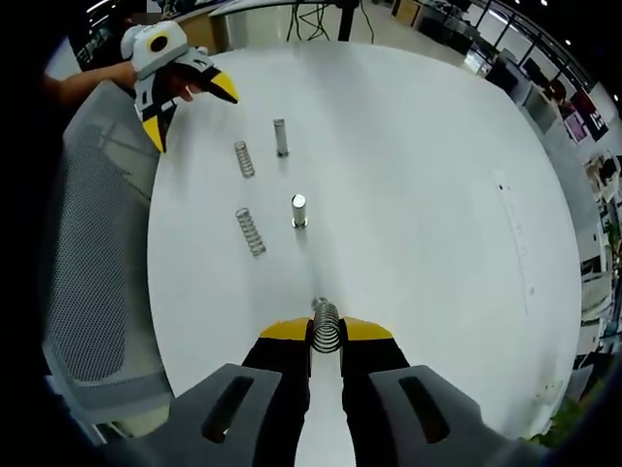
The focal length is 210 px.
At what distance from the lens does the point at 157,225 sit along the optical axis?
0.209 metres

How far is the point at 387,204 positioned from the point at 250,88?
310mm

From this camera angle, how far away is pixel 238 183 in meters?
0.230

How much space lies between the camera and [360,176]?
0.796 ft

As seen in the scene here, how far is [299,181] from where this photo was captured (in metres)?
0.235

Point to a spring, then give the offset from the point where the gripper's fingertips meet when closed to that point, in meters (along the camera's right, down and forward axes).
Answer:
(328, 323), offset (0.001, -0.006, -0.011)

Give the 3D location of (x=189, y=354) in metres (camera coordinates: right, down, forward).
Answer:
(-0.146, 0.139, 0.165)

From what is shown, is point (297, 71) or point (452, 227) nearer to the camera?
point (452, 227)

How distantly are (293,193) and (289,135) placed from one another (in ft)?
0.298

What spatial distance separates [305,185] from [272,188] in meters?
0.038

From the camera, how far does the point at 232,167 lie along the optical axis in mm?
237

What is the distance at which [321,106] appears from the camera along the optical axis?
0.279 metres

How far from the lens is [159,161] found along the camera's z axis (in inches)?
9.38

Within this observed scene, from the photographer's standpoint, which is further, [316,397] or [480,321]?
[480,321]

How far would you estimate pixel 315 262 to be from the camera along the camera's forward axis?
20.8 centimetres

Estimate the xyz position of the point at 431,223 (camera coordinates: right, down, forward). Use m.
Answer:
(0.141, -0.009, 0.231)

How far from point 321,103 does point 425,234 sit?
9.75 inches

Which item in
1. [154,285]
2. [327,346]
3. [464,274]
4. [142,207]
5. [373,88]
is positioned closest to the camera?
[327,346]
